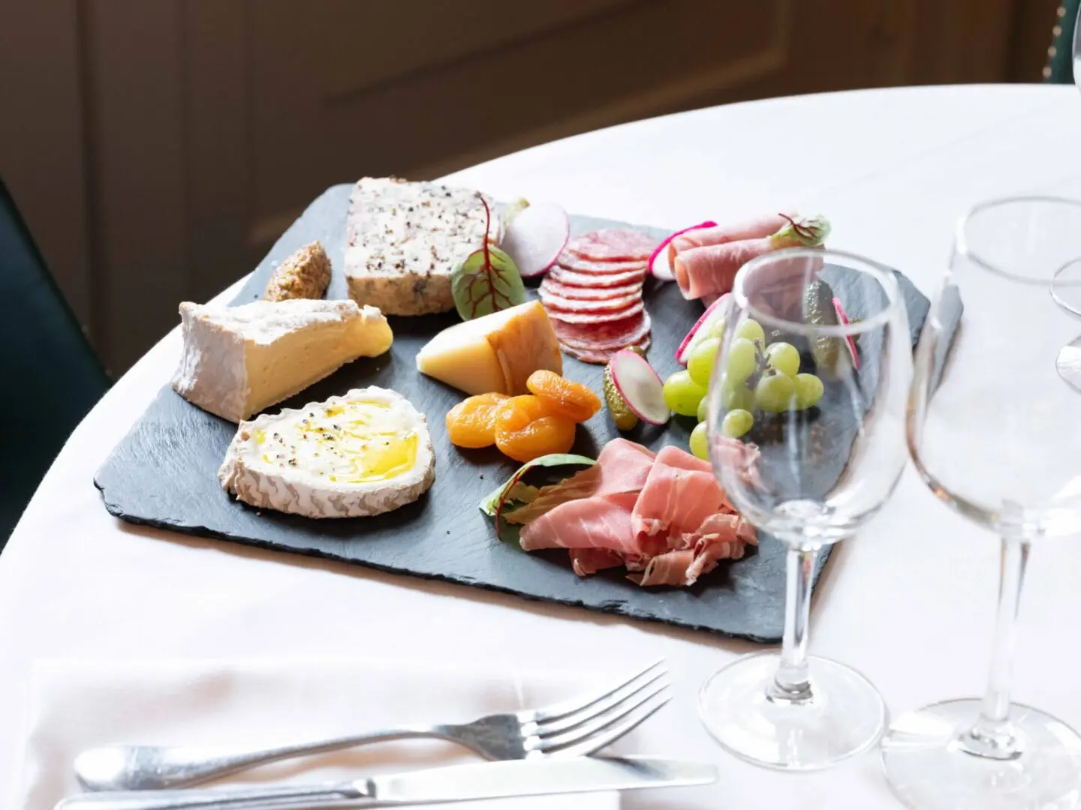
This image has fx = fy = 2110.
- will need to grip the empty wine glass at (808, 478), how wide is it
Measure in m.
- About 0.052 m.
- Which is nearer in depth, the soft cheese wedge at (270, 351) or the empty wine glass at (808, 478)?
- The empty wine glass.
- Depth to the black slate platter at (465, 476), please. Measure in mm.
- About 833 mm.
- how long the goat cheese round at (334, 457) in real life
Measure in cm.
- About 8.2 cm.
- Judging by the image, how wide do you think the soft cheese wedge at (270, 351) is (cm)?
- About 4.3 cm.
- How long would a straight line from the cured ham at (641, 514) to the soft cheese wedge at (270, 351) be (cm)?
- About 19.2 cm.
